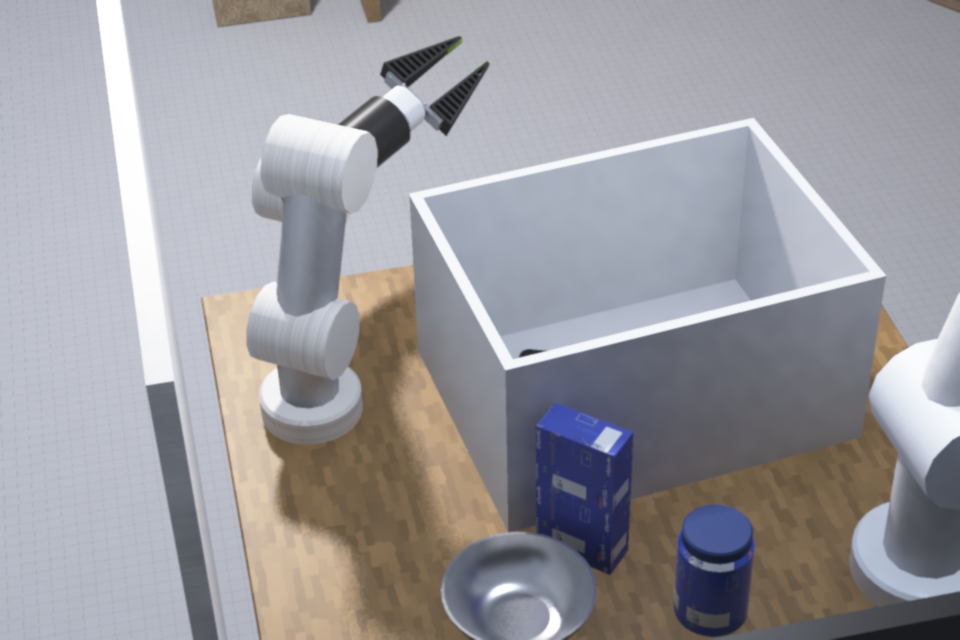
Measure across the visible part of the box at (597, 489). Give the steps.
Actual size ~ 9.3 cm
Opposite edges: (536, 487), (630, 491)
Apparent size = sqrt((630 - 536)**2 + (491 - 487)**2) = 94 px
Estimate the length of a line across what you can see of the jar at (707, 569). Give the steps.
Actual size ~ 6.9 cm
Opposite edges: (676, 566), (751, 574)
Apparent size = sqrt((751 - 676)**2 + (574 - 566)**2) = 75 px
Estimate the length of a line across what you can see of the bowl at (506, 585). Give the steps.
Actual size ~ 14.6 cm
Opposite edges: (442, 585), (595, 585)
Apparent size = 595 - 442 = 153 px
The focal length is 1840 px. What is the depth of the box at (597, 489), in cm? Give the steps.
Depth = focal length * actual size / apparent size = 1840 * 9.3 / 94 = 182.0 cm
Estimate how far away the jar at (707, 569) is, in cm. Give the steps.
Depth = focal length * actual size / apparent size = 1840 * 6.9 / 75 = 169.3 cm
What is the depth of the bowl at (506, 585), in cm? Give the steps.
Depth = focal length * actual size / apparent size = 1840 * 14.6 / 153 = 175.6 cm
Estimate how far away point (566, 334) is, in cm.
209.3
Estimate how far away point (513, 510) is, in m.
1.843
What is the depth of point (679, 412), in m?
1.837
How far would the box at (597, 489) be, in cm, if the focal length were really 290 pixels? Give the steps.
Depth = focal length * actual size / apparent size = 290 * 9.3 / 94 = 28.7 cm
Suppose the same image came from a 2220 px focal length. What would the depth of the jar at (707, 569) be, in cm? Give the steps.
Depth = focal length * actual size / apparent size = 2220 * 6.9 / 75 = 204.2 cm
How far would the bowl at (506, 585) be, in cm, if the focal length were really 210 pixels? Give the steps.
Depth = focal length * actual size / apparent size = 210 * 14.6 / 153 = 20.0 cm
